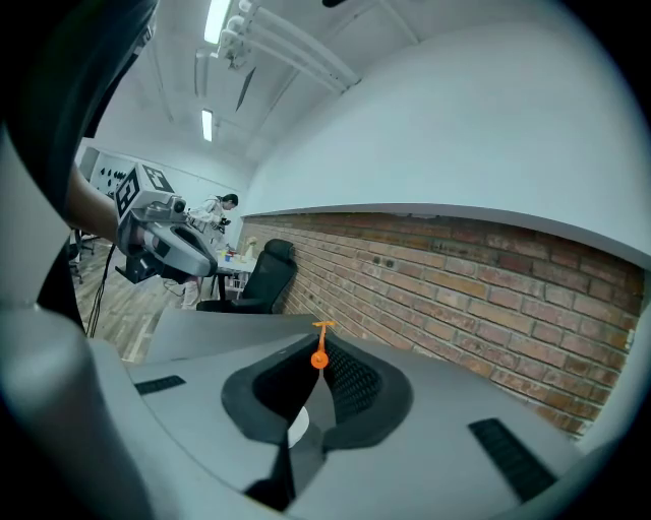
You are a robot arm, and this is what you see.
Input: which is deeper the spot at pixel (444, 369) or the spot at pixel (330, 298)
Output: The spot at pixel (330, 298).
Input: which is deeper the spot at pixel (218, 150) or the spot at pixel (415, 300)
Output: The spot at pixel (218, 150).
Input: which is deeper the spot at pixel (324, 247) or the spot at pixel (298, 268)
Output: The spot at pixel (298, 268).
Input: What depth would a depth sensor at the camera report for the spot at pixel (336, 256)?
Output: 89.6 cm.
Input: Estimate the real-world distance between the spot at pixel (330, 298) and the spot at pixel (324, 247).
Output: 32.5 cm.
